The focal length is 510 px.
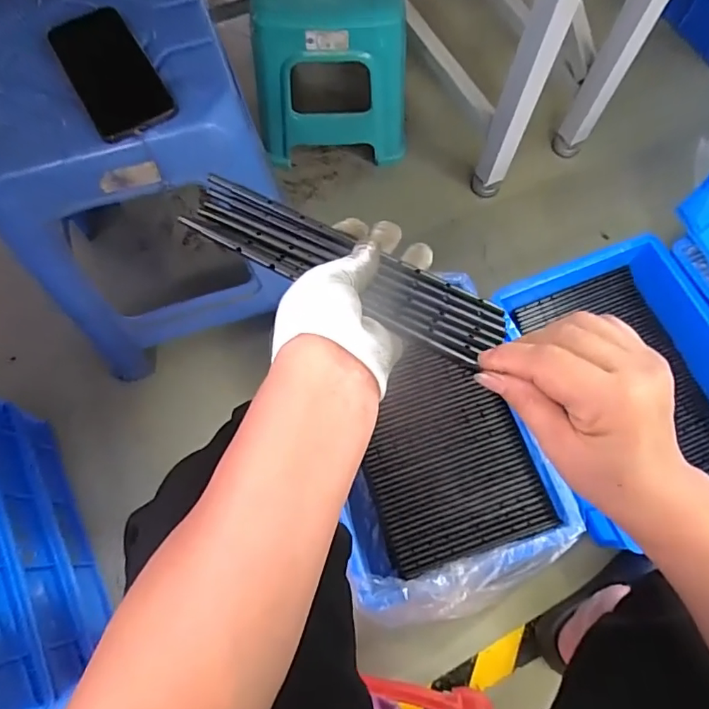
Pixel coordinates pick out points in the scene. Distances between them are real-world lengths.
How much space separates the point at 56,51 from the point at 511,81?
1.976 ft

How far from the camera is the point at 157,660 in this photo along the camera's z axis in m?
0.23

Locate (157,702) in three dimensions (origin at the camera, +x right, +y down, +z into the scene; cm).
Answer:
(-8.9, 15.7, 23.0)

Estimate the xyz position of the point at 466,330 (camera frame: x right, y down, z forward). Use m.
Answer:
(0.076, -0.016, 0.345)

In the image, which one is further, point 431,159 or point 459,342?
point 431,159

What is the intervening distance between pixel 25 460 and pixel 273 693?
57.2 centimetres

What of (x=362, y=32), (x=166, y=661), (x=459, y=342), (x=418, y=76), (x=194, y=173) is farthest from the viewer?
(x=418, y=76)

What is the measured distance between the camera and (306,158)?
40.00 inches

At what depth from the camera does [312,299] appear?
0.973 ft

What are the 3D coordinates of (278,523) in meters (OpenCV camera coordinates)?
(-0.038, 0.083, 0.250)

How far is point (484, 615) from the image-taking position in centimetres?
72.1

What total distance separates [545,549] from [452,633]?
7.20 inches

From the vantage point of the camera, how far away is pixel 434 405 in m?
0.73

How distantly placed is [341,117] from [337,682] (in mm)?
839

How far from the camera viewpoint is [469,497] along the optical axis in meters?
0.70

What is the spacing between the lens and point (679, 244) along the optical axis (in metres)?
0.84

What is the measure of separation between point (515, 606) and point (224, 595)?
2.053ft

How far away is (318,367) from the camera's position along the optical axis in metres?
0.27

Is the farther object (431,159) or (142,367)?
(431,159)

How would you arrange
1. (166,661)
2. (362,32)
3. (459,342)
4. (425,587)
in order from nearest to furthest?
(166,661) → (459,342) → (425,587) → (362,32)

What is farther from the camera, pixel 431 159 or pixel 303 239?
pixel 431 159

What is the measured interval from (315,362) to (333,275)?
62 millimetres

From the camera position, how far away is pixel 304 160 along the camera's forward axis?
1014 millimetres
